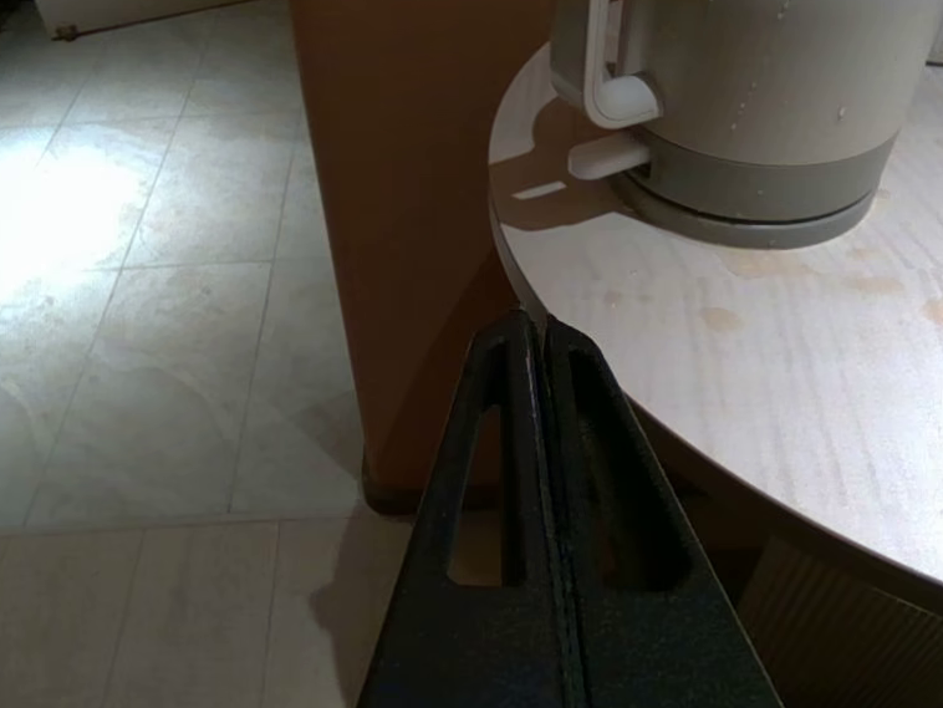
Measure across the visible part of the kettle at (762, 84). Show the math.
True span ≈ 16.0 cm
Opposite edges: (554, 84), (916, 84)
Span in the image = 916 - 554 = 362 px
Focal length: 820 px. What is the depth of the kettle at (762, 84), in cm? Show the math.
Distance = focal length · true span / span in the image = 820 · 16.0 / 362 = 36.2 cm
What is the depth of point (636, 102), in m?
0.376
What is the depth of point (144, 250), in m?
1.733
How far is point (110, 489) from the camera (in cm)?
129.4
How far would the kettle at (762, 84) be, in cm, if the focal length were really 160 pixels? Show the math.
Distance = focal length · true span / span in the image = 160 · 16.0 / 362 = 7.1 cm
